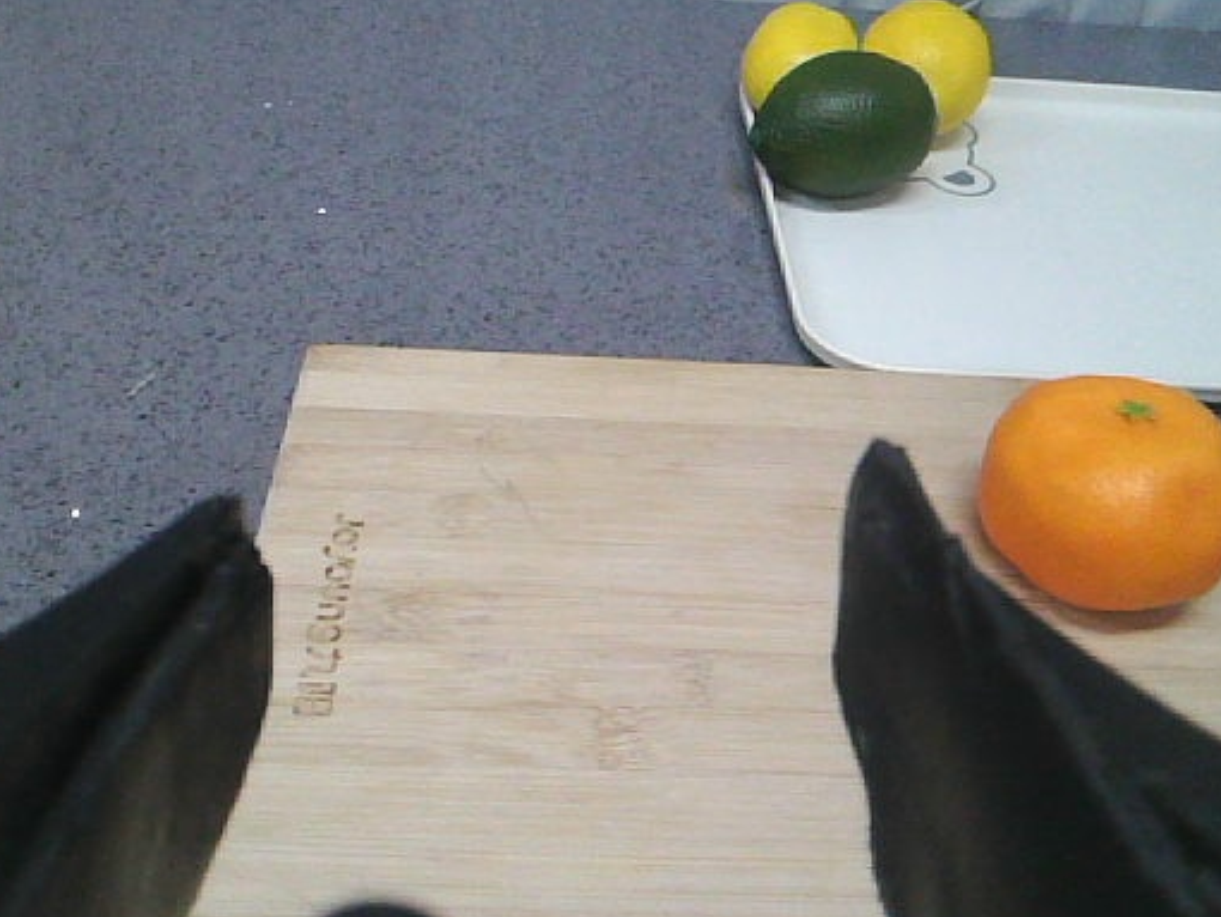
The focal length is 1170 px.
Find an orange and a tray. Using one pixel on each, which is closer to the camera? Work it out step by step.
Orange: at (1114, 482), depth ≈ 32.8 cm
Tray: at (1140, 231), depth ≈ 56.1 cm
Depths: 32.8 < 56.1
Answer: orange
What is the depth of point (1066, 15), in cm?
77.1
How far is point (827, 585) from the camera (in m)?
0.35
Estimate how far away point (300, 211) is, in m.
0.52
